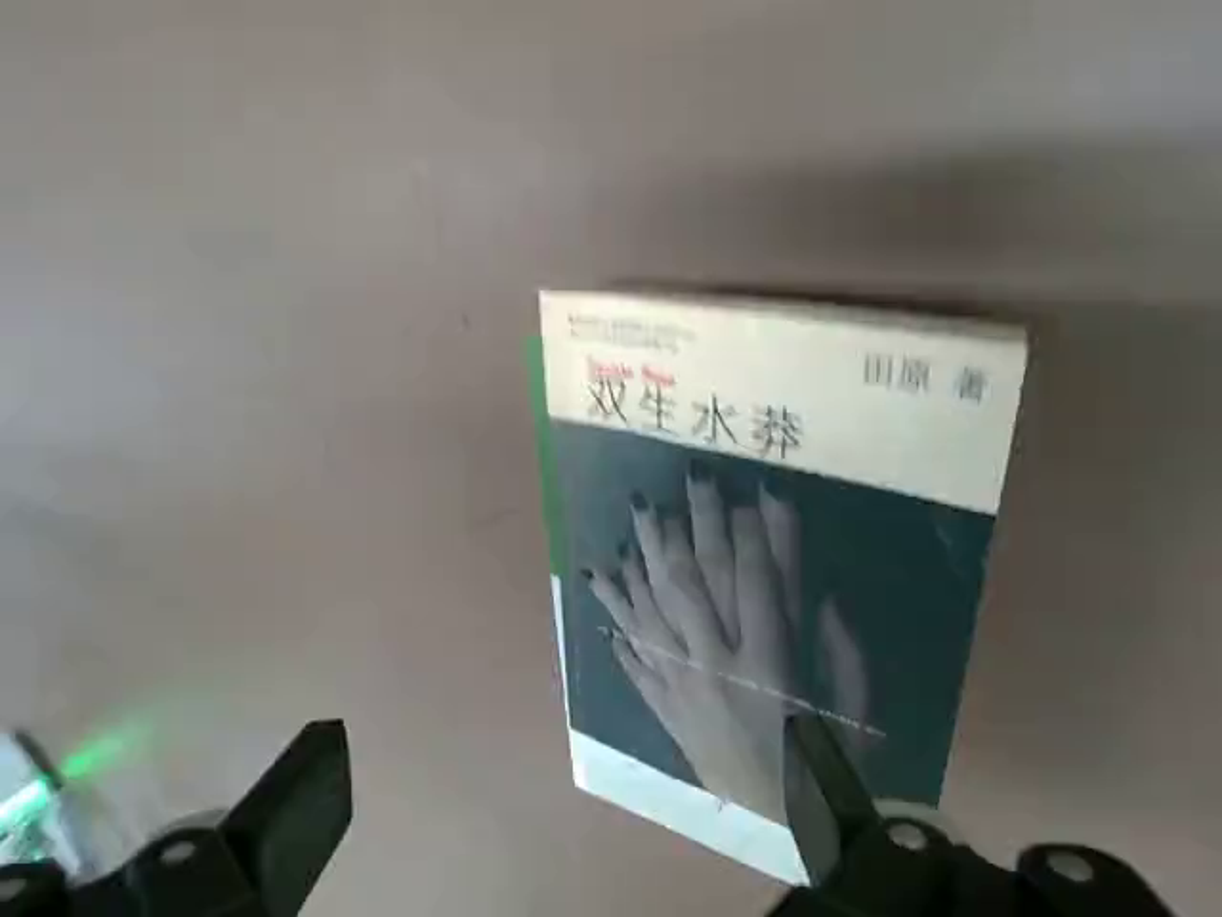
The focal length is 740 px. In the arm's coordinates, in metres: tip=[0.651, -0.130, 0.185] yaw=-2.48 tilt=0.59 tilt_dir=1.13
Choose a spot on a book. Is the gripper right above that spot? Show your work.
Book: pixel (781, 572)
Going straight down, the gripper lands at: (776, 507)
Gap right in the picture ~ 0.004 m
Gap up in the picture ~ -0.026 m
Picture right, in the arm's axes = (cos(yaw), sin(yaw)) = (cos(-2.48), sin(-2.48)) = (-0.789, -0.614)
Picture up, in the arm's axes = (-sin(yaw), cos(yaw)) = (0.614, -0.789)
Move = gap right * picture right + gap up * picture up = 0.004 * (-0.789, -0.614) + (-0.026) * (0.614, -0.789) = (-0.019, 0.018) m
Goal = tip + move = (0.651, -0.130) + (-0.019, 0.018) = (0.632, -0.112) m
Distance to move = sqrt((-0.019)**2 + 0.018**2) = 0.026 m
Lined up (within 0.02 m)? 0.026 >= 0.02, so no
